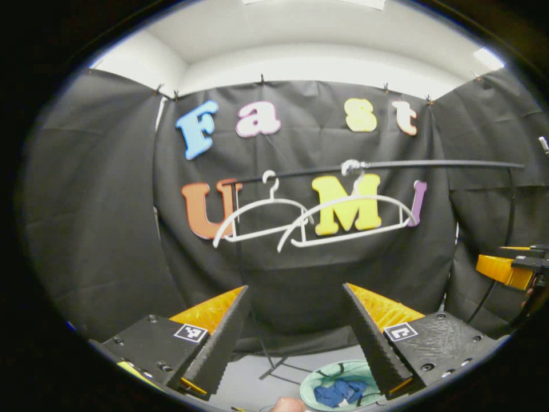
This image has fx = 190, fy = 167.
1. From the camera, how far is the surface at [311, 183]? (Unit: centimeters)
81.3 centimeters
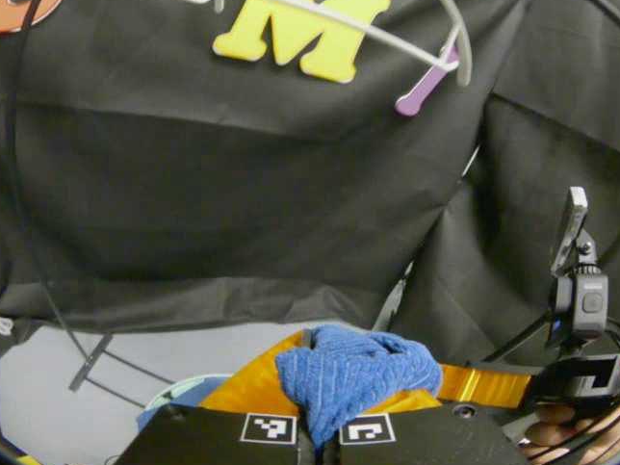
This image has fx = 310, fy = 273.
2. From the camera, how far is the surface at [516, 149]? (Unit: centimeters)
72.5 centimeters
